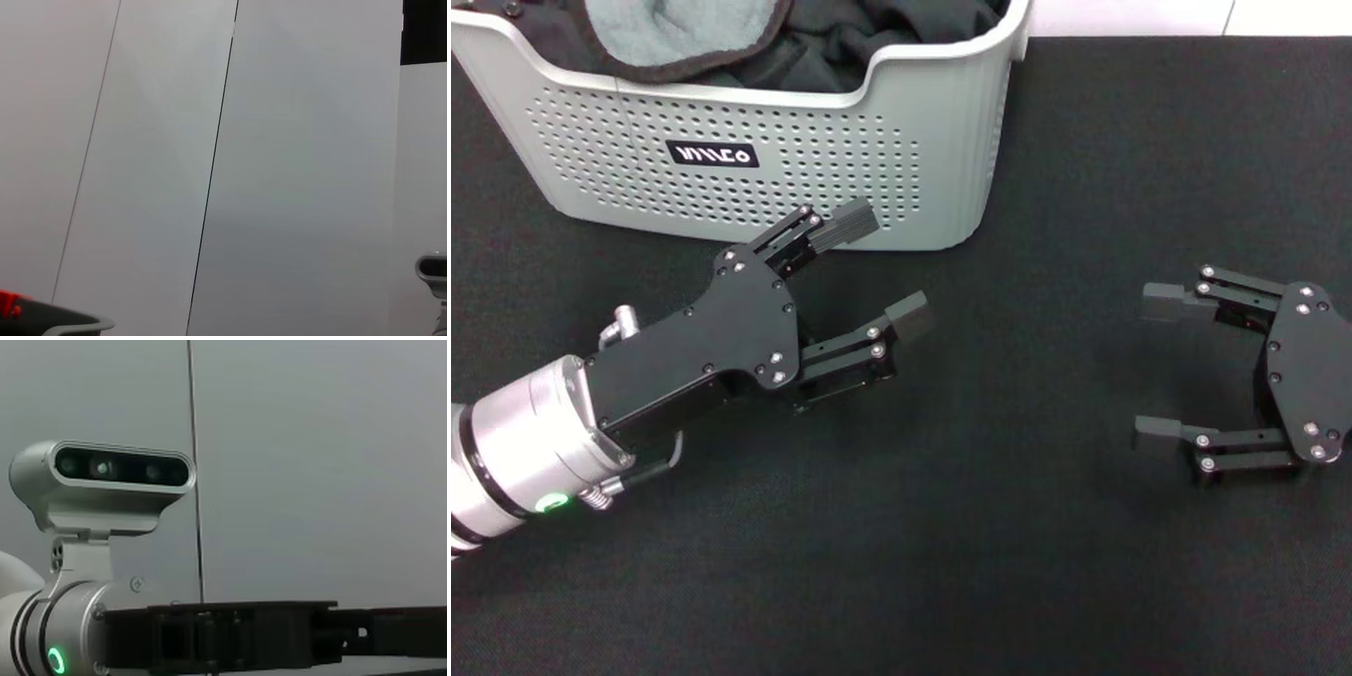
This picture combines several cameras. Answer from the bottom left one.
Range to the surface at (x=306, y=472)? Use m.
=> 0.849 m.
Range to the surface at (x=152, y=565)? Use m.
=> 0.840 m.
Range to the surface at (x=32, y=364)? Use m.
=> 0.809 m.
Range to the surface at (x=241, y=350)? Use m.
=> 0.832 m.
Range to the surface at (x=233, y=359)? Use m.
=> 0.832 m.
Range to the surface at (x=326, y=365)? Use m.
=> 0.843 m.
